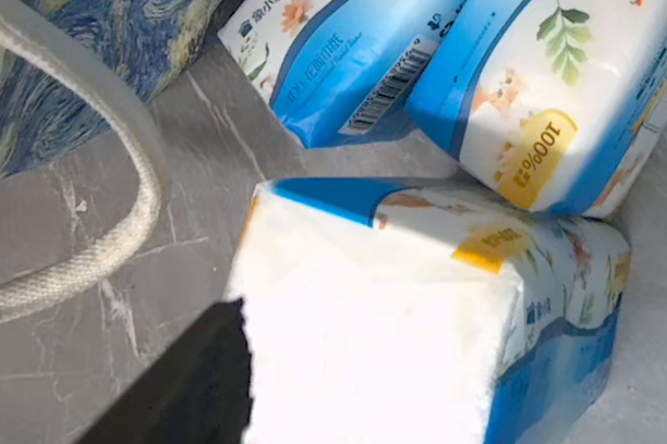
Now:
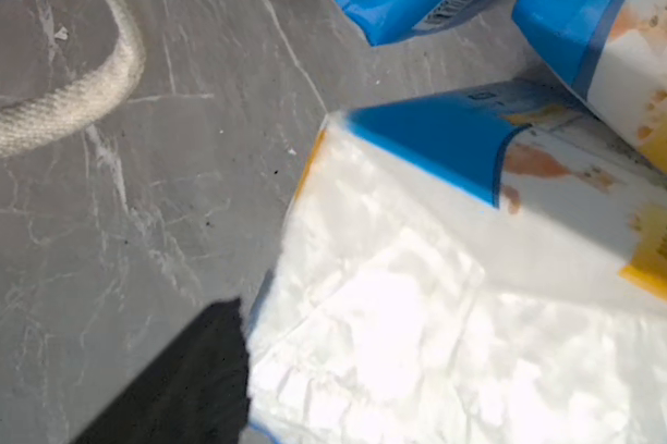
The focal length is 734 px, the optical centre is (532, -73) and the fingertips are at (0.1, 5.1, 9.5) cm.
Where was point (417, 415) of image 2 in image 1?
[325, 392]
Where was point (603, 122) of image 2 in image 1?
[483, 183]
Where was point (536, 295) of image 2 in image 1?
[397, 283]
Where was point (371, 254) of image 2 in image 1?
[287, 276]
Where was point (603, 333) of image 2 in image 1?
[440, 301]
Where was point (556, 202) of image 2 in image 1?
[414, 220]
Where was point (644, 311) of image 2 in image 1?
[467, 280]
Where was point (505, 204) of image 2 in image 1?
[376, 224]
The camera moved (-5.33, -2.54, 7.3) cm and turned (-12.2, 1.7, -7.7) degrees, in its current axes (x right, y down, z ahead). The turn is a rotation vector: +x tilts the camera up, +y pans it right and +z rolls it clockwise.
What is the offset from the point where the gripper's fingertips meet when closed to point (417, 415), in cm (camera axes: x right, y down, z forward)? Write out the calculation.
In image 1: (325, 392)
Lens distortion: small
Corrected for the turn = (325, 392) rotated by (12.2, -1.7, 7.7) degrees = (277, 171)
Shift in y = 171 − 415 = -244 px
Pixels from centre = 171 − (-73) = 244 px
Depth = (focal length × move down − pixels from centre × move ahead) / shift = (734 × (-2.54) − 244 × 7.3) / (-244) = (-1864.36 − 1781.2) / (-244) = -3645.56 / (-244) = 14.9 cm
Right of the camera ≈ -2.3 cm
Down from the camera ≈ 9.3 cm
Offset = (right, down, depth) − fingertips = (-2.3, 9.3, 14.9) − (0.1, 5.1, 9.5) = (-2.4, 4.2, 5.4) cm
Is that point where the fingertips would close? no
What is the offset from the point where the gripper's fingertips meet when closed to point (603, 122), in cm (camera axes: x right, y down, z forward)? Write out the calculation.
In image 1: (483, 183)
Lens distortion: small
Corrected for the turn = (483, 183) rotated by (12.2, -1.7, 7.7) degrees = (442, 9)
Shift in x = 442 − 603 = -161 px
Pixels from centre = 442 − 532 = -90 px
Depth = (focal length × move right − pixels from centre × move ahead) / shift = (734 × (-5.33) − (-90) × 7.3) / (-161) = (-3912.22 − (-657)) / (-161) = -3255.22 / (-161) = 20.2 cm
Right of the camera ≈ 2.0 cm
Down from the camera ≈ 5.0 cm
Offset = (right, down, depth) − fingertips = (2.0, 5.0, 20.2) − (0.1, 5.1, 9.5) = (1.9, -0.1, 10.7) cm
Is that point where the fingertips would close? no
